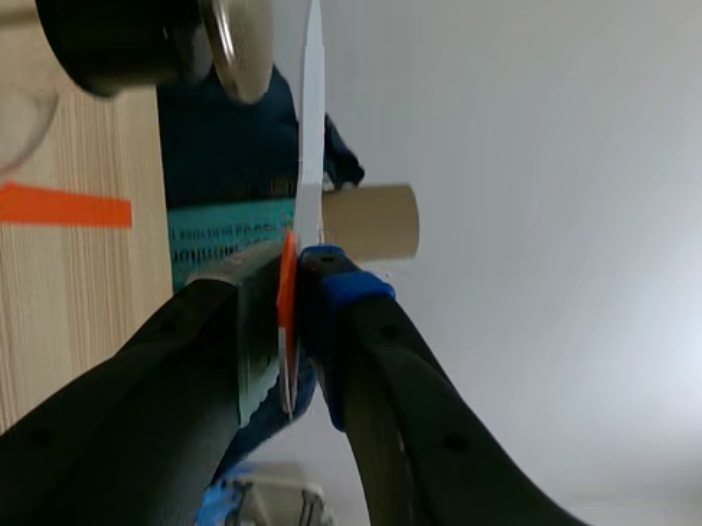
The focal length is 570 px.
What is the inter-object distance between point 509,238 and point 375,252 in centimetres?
68.4

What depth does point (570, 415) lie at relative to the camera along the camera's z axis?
69.30 inches

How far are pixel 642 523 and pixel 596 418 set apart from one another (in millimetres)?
853

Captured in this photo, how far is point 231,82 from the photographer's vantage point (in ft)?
0.384

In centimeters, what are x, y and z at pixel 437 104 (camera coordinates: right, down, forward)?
(14.9, -27.4, 96.9)

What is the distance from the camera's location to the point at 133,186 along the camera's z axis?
0.395m

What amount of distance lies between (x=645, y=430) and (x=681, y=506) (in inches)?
29.41

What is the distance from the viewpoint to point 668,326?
1.411 meters

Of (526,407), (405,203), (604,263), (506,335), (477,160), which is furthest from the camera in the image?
(526,407)

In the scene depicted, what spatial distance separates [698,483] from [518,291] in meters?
1.440

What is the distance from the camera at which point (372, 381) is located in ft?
0.270

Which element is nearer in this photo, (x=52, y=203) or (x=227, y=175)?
(x=52, y=203)

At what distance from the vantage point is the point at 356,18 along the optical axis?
0.864 metres

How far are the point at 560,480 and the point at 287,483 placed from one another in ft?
3.363

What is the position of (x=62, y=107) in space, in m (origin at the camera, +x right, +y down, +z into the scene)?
(-0.165, -0.089, 0.317)

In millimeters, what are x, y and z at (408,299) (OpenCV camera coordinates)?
(136, 85, 1342)

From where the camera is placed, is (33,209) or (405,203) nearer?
(33,209)

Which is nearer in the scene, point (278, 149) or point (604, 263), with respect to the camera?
point (278, 149)

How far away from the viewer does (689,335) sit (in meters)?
1.435

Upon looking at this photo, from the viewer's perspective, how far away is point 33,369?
0.912 ft

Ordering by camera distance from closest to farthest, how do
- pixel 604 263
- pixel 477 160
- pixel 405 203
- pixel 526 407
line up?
pixel 405 203 → pixel 477 160 → pixel 604 263 → pixel 526 407

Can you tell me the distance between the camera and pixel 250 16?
12.5cm

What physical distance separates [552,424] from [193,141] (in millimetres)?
1649
